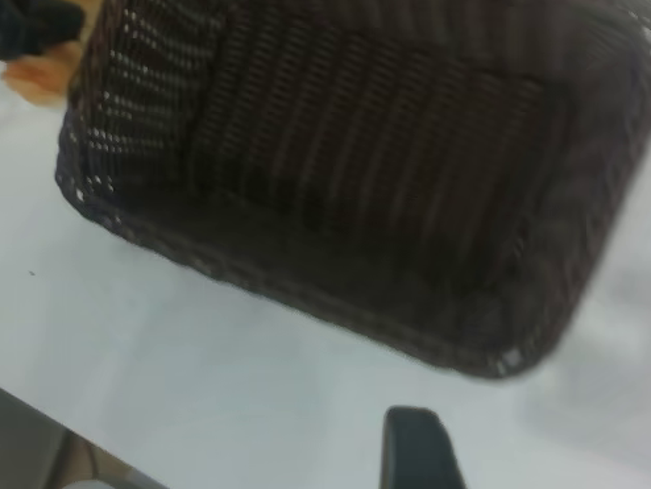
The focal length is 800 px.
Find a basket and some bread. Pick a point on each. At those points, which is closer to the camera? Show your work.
Basket: pixel (262, 280), depth ≈ 42.5 cm
Bread: pixel (44, 75), depth ≈ 55.6 cm
Compare the depths: 42.5 < 55.6
Closer: basket
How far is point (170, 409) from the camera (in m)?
0.55
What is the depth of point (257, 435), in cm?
52.3
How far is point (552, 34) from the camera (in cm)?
40.8
